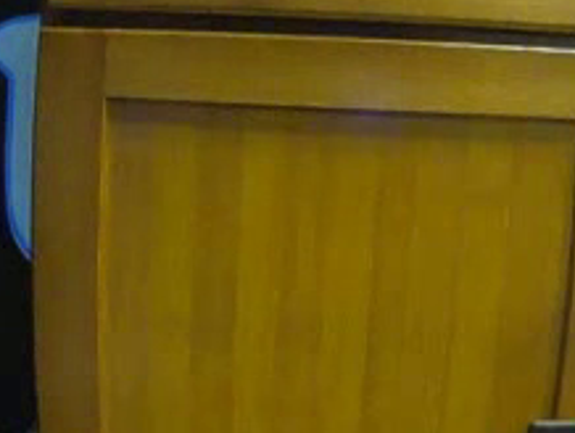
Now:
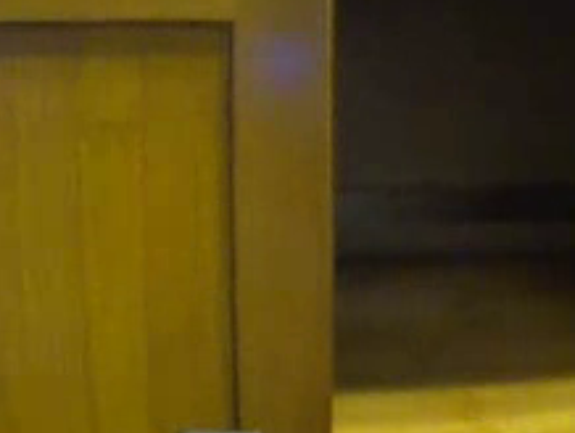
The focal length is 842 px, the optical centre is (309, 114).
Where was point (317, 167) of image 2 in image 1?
out of view
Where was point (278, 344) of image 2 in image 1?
out of view
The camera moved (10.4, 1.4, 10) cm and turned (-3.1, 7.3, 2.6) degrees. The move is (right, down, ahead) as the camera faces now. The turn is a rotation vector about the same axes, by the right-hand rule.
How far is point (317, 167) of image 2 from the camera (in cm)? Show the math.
Match in image 1: out of view, so can't triangulate
Depth ≈ 29.6 cm
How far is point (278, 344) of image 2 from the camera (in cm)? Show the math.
Match in image 1: out of view, so can't triangulate
Depth ≈ 30.0 cm
